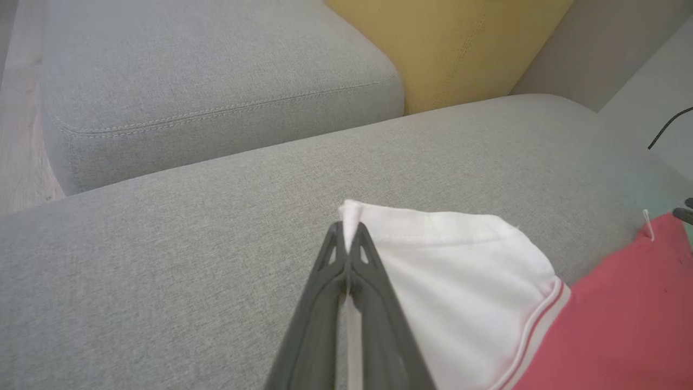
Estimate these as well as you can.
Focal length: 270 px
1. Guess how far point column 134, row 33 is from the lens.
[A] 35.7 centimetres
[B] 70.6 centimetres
A
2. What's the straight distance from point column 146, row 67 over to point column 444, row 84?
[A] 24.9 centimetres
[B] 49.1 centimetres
B
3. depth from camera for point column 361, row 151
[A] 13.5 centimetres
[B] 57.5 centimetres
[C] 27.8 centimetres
C
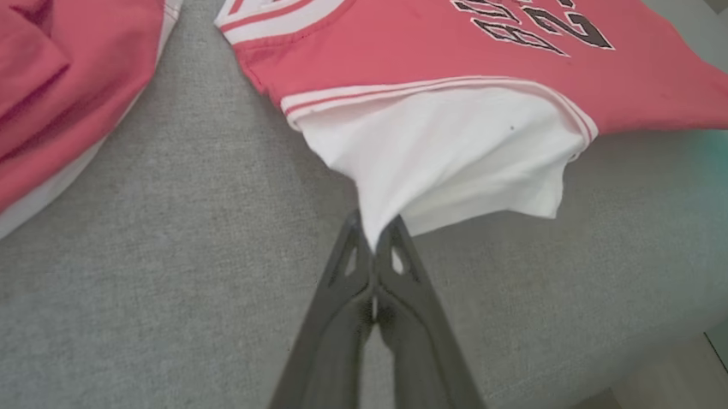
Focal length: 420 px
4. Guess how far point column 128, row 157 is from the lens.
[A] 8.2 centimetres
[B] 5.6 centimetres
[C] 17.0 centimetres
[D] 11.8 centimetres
C
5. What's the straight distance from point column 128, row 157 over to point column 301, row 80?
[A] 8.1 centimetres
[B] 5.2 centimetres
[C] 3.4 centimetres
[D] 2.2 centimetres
A
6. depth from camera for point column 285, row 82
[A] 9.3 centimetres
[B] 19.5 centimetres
B
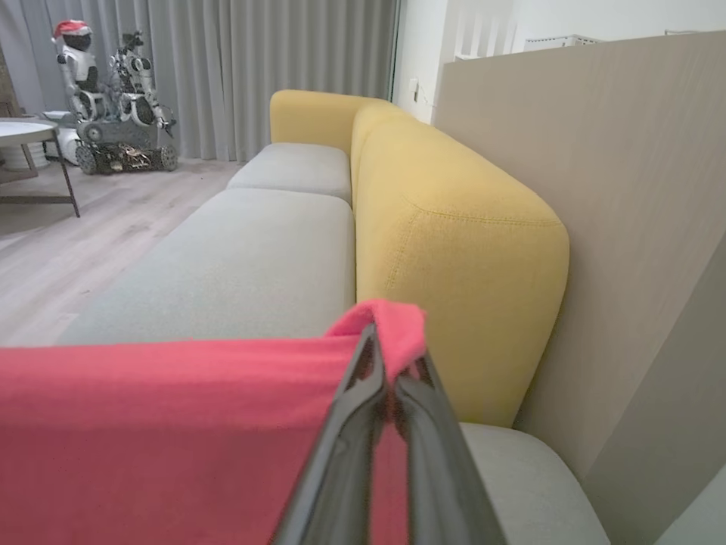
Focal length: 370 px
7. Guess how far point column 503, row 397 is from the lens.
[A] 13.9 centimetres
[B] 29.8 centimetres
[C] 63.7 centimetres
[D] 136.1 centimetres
C
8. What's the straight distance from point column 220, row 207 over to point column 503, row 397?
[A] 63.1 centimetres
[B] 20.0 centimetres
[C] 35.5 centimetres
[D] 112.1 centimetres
D
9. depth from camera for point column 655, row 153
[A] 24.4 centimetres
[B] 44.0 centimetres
B
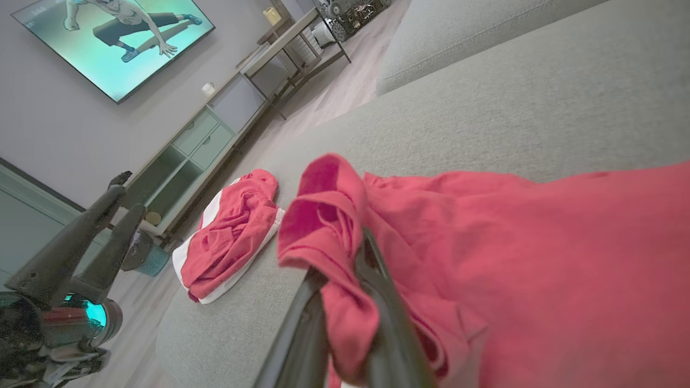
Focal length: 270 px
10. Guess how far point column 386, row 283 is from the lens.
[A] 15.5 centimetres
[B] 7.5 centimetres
B
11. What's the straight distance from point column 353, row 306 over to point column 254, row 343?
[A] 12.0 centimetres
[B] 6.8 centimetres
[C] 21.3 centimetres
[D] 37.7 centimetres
C
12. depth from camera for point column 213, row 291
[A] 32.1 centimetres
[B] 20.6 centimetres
A
